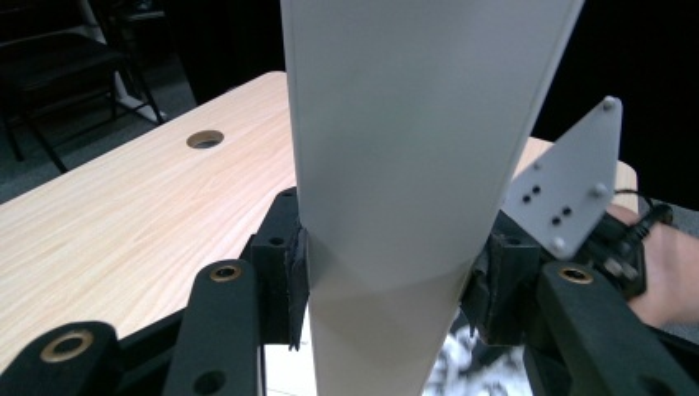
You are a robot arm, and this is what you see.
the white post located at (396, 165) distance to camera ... 6.9 centimetres
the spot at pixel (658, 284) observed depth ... 21.0 centimetres
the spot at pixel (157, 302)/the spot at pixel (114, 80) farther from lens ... the spot at pixel (114, 80)
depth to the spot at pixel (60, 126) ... 159.0 centimetres
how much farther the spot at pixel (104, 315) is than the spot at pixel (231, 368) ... 23.7 centimetres
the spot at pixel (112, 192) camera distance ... 40.0 centimetres
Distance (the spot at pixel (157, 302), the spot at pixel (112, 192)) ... 17.6 centimetres
